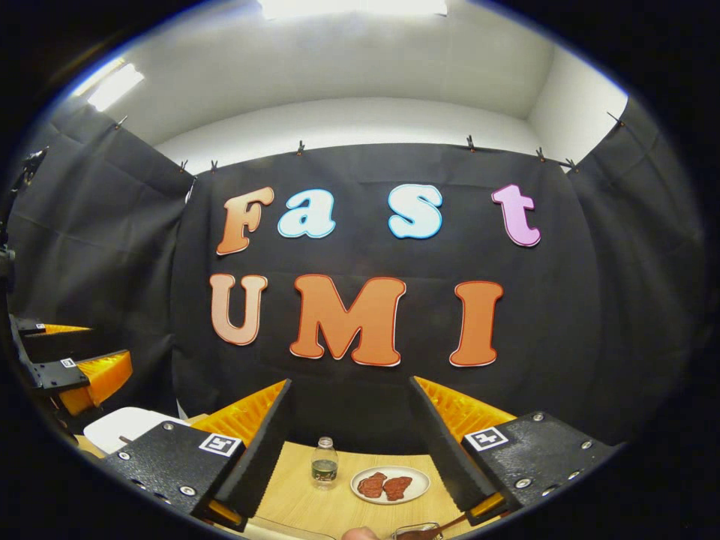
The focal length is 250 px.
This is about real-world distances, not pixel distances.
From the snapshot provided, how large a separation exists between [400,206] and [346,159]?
1.193ft

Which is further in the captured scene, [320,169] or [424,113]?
[424,113]

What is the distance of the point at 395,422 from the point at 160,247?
135.9 cm

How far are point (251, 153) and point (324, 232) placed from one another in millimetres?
1285

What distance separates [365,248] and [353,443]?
805 mm

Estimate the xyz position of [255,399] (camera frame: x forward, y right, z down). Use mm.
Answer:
(108, -58, 83)

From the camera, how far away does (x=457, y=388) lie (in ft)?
2.145

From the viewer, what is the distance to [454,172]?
0.826 m

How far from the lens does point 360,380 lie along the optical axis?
710mm

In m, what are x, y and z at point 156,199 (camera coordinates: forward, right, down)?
(0.854, -1.039, -0.427)

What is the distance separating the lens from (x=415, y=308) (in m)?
0.730

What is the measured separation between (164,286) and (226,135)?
1621mm

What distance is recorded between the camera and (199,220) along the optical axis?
0.984 m

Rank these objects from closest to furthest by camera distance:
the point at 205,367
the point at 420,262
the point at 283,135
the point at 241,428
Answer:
the point at 241,428, the point at 420,262, the point at 205,367, the point at 283,135

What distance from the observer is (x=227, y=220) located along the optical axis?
37.48 inches

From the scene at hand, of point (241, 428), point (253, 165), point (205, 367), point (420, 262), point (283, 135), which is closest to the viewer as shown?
point (241, 428)

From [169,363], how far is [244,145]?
1.819 meters

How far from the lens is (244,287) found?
0.841 meters

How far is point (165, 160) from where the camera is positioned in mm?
828

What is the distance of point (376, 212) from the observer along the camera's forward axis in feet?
2.707

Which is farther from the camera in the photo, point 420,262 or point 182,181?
point 182,181

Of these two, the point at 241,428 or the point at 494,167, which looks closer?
the point at 241,428

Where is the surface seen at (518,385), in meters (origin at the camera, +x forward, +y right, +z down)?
(0.609, 0.562, 0.449)
